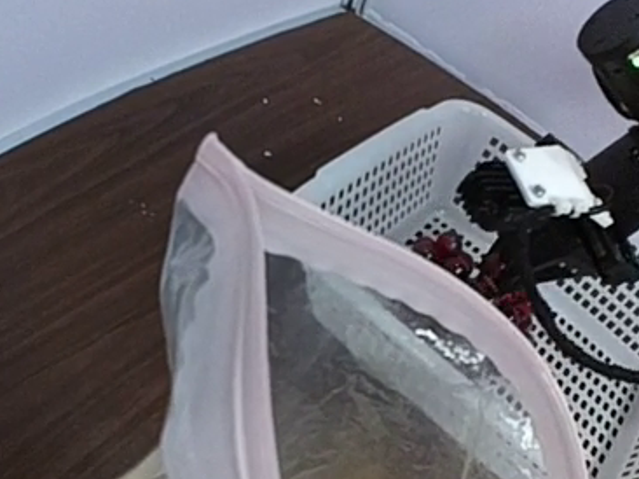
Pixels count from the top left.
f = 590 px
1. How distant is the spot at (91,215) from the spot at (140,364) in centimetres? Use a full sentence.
The actual distance between the spot at (140,364) and the spot at (91,215) is close to 14.8 centimeters.
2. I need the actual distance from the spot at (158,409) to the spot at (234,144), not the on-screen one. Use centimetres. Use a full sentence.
The straight-line distance between the spot at (158,409) and the spot at (234,144) is 28.2 centimeters.
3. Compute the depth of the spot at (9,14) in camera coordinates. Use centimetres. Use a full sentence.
Relative to the camera, the spot at (9,14) sits at a depth of 44.4 centimeters.
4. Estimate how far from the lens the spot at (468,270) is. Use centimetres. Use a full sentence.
In this image, the depth of the spot at (468,270) is roughly 50.8 centimeters.
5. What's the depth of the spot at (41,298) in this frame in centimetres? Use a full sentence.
In this image, the depth of the spot at (41,298) is roughly 41.0 centimeters.
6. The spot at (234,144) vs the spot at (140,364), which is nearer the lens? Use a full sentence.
The nearer to the camera, of the spot at (234,144) and the spot at (140,364), is the spot at (140,364).
